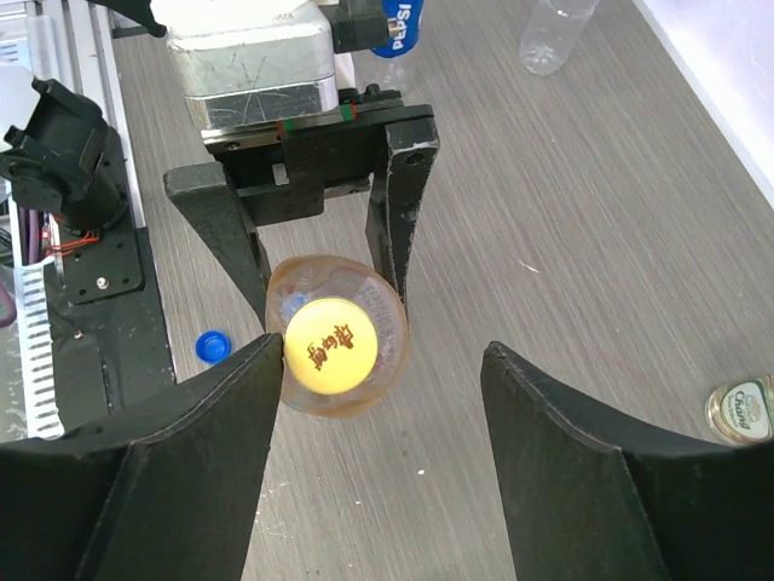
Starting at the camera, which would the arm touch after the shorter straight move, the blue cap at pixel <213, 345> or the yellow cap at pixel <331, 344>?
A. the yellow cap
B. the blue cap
A
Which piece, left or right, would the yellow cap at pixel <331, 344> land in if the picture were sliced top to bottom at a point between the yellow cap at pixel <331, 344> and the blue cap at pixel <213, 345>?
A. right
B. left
A
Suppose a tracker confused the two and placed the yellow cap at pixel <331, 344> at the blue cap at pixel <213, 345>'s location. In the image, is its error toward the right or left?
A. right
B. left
B
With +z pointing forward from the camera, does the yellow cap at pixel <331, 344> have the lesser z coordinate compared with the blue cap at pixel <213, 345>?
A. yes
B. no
A
